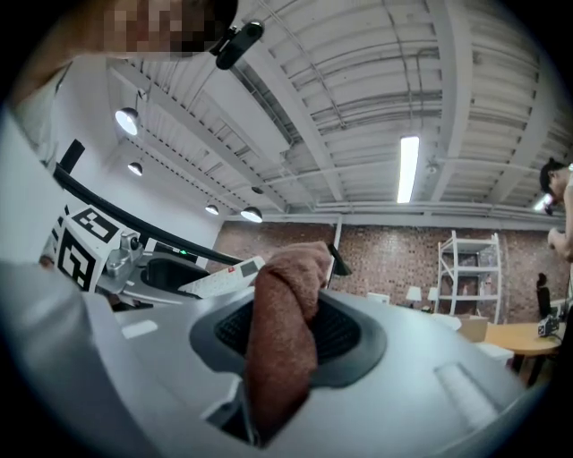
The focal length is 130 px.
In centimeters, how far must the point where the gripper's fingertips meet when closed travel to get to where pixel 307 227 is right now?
366.2

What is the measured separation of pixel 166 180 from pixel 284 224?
498.6cm

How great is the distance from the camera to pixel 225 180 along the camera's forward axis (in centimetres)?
409.6

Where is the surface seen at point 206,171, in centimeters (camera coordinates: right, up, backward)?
(-264.2, 168.9, -384.2)

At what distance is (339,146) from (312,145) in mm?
518

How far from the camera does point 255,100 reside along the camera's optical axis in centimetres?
139.9

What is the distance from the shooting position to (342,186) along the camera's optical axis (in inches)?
111.23

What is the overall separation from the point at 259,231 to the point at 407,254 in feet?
14.212

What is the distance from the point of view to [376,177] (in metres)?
2.268

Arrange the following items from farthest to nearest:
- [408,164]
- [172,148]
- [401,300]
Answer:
1. [172,148]
2. [401,300]
3. [408,164]

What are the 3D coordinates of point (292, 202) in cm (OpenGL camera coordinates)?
(14.0, 66.5, -428.7)

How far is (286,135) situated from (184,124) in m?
2.020

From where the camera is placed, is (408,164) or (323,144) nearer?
(408,164)

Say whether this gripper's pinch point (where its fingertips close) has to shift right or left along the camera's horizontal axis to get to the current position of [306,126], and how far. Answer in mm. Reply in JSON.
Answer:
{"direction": "right", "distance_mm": 256}

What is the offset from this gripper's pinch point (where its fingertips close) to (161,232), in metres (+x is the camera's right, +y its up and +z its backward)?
(-0.806, -0.004, -0.577)

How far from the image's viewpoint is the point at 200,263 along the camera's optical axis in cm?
567.5

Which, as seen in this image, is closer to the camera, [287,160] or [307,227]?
[287,160]

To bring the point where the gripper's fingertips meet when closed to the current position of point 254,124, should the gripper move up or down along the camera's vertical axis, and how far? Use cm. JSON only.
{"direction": "up", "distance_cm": 151.0}

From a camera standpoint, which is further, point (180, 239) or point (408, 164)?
point (408, 164)

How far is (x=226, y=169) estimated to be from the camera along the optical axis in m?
3.492

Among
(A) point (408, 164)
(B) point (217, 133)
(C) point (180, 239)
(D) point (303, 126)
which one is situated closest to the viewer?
(C) point (180, 239)

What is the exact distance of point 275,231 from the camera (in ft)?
14.309

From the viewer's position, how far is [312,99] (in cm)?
140.7

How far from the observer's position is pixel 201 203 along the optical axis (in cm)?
541.1

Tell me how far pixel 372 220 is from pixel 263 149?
106.45 inches

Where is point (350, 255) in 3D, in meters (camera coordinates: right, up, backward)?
(1.365, -0.701, -2.757)

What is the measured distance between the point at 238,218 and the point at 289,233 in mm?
2965
